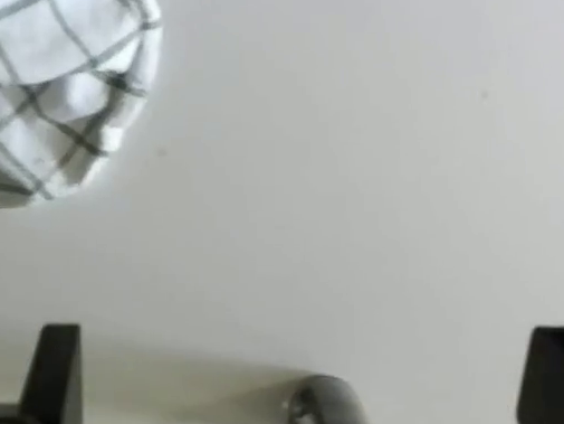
Prompt: 20 cm — is the surface at 174,407 closer than that to the camera? True or false?
Response: false

Prompt: How far does the camera sit from the surface at 355,336? In centimeters, please.
Response: 47

Prompt: how far away is the surface at 403,96 from the camera in this shot
In centimeters, please.
Response: 45

Prompt: What's the spatial distance between the surface at 174,407 and the surface at 441,148? In centimeters, please.
Response: 20

Prompt: the depth at the surface at 34,186? In centimeters, please.
Response: 41

